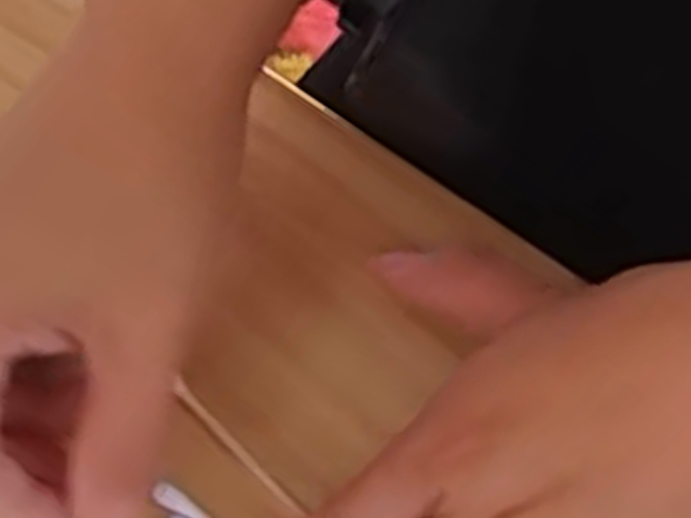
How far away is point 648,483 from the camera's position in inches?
9.17

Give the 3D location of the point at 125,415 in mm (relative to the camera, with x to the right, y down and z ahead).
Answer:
(-48, 35, 251)

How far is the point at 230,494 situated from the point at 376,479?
46mm

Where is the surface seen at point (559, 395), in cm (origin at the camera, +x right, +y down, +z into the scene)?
(4.6, 2.9, 24.1)

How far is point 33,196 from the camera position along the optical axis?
0.795 ft

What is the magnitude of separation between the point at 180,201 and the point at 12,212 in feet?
0.112

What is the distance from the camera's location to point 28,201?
242mm

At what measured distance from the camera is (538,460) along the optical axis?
9.54 inches

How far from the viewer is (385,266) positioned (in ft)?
0.986

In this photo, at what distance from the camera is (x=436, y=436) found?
0.842ft

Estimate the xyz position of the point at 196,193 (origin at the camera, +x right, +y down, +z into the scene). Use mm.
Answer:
(-31, -13, 247)

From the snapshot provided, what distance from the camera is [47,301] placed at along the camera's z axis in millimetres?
242

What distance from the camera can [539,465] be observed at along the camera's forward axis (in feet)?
0.795

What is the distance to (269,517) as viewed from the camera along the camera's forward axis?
0.285m
